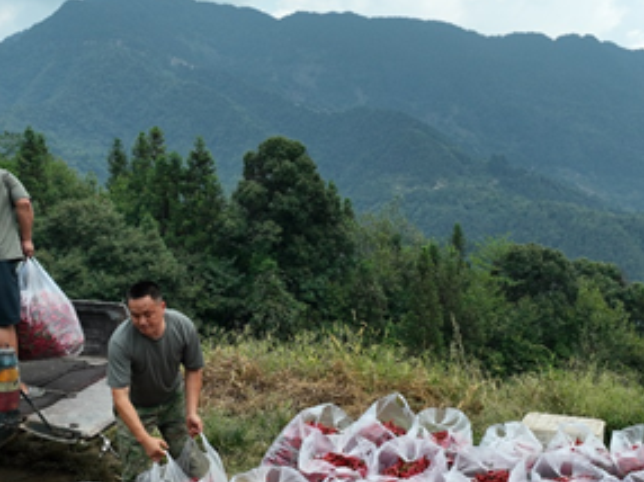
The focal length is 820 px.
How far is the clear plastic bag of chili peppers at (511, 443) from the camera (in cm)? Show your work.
Opposite edges: (484, 431), (544, 448)
Physical size ≈ 34.0 cm
Size in pixels = √((544 - 484)² + (448 - 431)²) = 62 px
Depth = focal length · physical size / size in pixels = 820 · 34.0 / 62 = 449.7 cm
